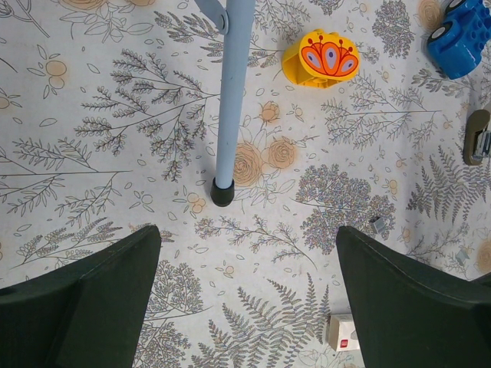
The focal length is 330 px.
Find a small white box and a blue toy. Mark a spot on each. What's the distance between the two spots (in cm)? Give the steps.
Small white box: at (342, 333), depth ~ 32.4 cm
Blue toy: at (457, 41), depth ~ 34.4 cm
Difference in the image plane ~ 32.4 cm
Depth difference = 34.4 - 32.4 = 2.0 cm
Straight-line distance = sqrt(difference in the image plane**2 + depth difference**2) = sqrt(32.4**2 + 2.0**2) = 32.5 cm
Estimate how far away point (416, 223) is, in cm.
38.0
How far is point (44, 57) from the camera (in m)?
0.231
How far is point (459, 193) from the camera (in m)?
0.407
